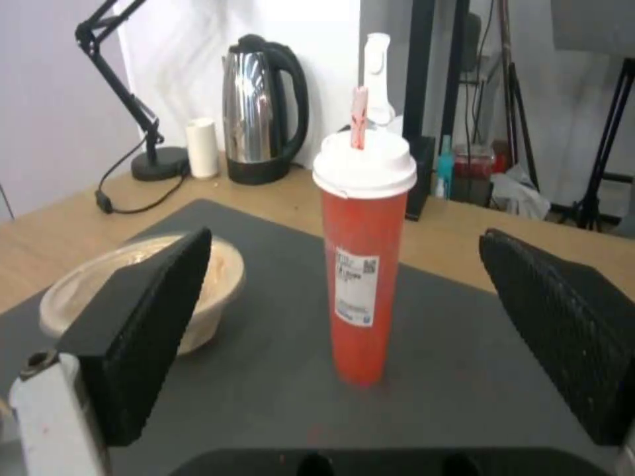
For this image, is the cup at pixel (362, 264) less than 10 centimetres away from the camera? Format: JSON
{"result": false}
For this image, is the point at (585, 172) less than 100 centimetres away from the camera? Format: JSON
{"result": false}
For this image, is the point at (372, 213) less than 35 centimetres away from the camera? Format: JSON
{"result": true}
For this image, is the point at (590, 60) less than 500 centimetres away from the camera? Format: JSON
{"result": true}
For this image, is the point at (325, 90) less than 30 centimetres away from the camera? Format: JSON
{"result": false}
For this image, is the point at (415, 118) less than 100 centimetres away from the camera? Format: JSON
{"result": true}
